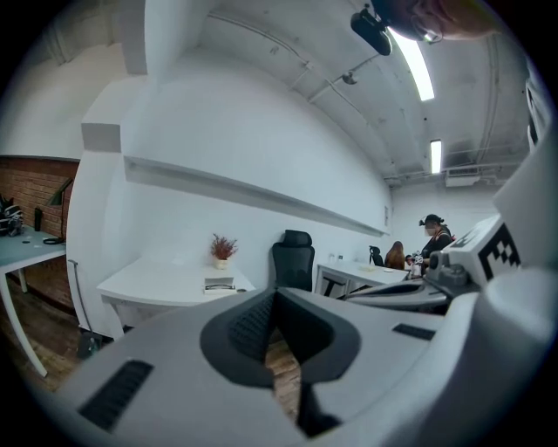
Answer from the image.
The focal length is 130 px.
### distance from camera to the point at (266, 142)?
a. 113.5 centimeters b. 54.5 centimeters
a. 113.5 centimeters

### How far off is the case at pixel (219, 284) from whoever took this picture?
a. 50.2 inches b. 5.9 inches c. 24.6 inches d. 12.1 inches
c. 24.6 inches

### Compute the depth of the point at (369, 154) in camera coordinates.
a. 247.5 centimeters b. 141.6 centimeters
a. 247.5 centimeters

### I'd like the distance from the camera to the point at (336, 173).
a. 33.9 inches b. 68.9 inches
b. 68.9 inches

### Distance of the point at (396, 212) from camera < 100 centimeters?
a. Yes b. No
b. No

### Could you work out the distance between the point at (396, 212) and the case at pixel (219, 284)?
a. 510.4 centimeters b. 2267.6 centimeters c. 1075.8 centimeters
a. 510.4 centimeters

